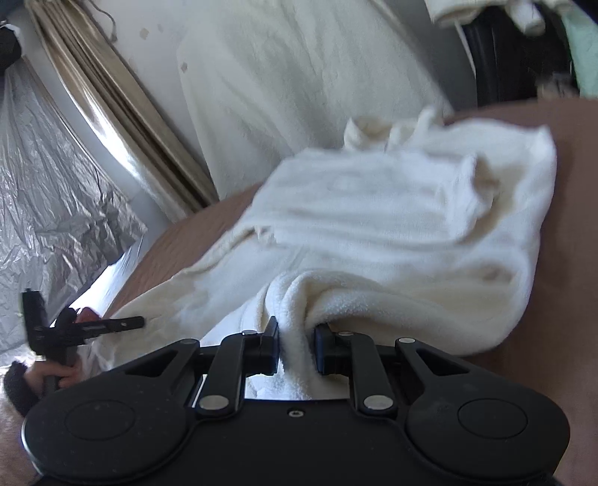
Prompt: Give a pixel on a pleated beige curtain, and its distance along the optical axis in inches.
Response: x=123, y=112, 40.9 inches

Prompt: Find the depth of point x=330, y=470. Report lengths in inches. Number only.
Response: 1.5

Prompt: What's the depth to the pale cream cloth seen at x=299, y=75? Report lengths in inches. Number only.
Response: 26.6

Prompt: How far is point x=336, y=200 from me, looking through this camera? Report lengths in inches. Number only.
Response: 14.9

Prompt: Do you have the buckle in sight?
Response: No

